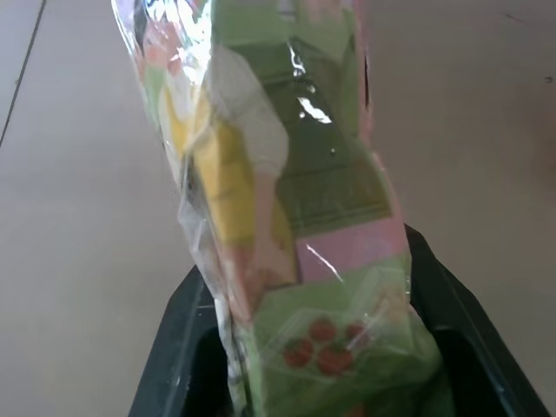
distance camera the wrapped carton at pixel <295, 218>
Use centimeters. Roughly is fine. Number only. 6
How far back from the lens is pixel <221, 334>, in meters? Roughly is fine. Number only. 0.06
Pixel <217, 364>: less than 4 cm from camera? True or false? false
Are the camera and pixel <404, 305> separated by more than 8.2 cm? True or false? false
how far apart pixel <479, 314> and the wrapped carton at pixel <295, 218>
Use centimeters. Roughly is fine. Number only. 4
